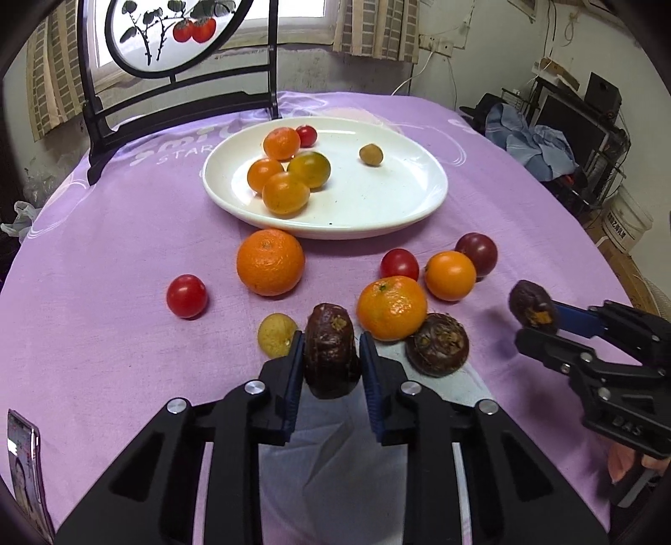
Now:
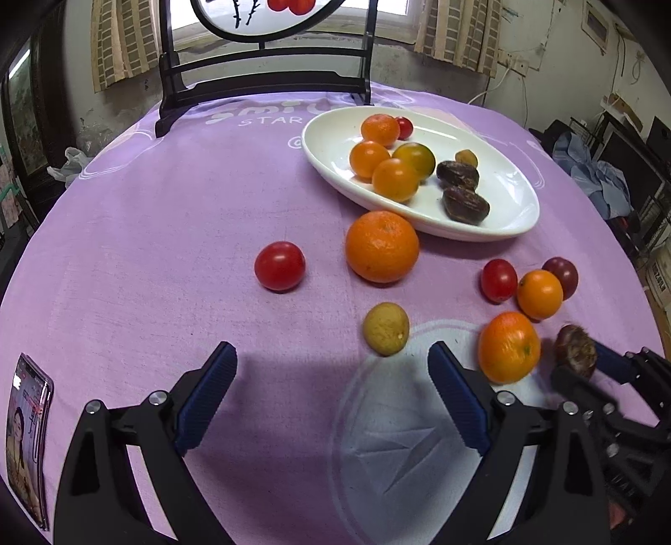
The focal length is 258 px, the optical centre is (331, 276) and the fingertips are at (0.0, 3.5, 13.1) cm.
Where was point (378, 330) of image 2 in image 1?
[266, 340]
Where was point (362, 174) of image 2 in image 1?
[260, 192]
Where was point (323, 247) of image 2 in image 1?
[226, 271]
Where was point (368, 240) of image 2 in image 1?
[248, 261]
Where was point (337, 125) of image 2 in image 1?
[242, 147]
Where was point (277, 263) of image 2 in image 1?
[182, 295]
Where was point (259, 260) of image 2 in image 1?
[169, 294]
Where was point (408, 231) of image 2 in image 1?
[288, 244]
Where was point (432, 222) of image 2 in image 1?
[319, 229]
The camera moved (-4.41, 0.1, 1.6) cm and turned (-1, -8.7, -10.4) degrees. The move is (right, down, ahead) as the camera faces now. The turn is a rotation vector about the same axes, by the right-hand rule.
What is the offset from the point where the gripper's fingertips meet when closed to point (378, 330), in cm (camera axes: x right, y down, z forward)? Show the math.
In image 1: (266, 340)
Lens distortion: small
With the camera's turn undone = (266, 340) rotated by (1, 8.7, 10.4) degrees = (297, 325)
Disparity in x = 297 − 378 = -81 px
Pixels from centre = 297 − 331 = -34 px
Depth = (focal length × move right − pixels from centre × move ahead) ÷ disparity = (258 × (-4.41) − (-34) × 1.6) ÷ (-81) = (-1137.78 − (-54.4)) ÷ (-81) = -1083.38 ÷ (-81) = 13.4 cm
Right of the camera = (x − centre x) × depth ÷ focal length = (378 − 331) × 13.4 ÷ 258 = 2.4 cm
Down from the camera = (y − centre y) × depth ÷ focal length = (330 − 276) × 13.4 ÷ 258 = 2.8 cm
From the fingertips = (right, down, depth) − fingertips = (2.4, 2.8, 13.4) − (0.0, 3.5, 13.1) = (2.4, -0.7, 0.3) cm
Would the fingertips close on that exact spot? maybe
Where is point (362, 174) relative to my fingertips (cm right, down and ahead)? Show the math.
In image 1: (260, 192)
Lens distortion: too large to triangulate
Depth by eye ≈ 21.1 cm
Right of the camera ≈ 2.7 cm
Down from the camera ≈ -8.8 cm
From the fingertips = (right, down, depth) − fingertips = (2.7, -8.8, 21.1) − (0.0, 3.5, 13.1) = (2.7, -12.3, 8.0) cm
Would the fingertips close on that exact spot? no
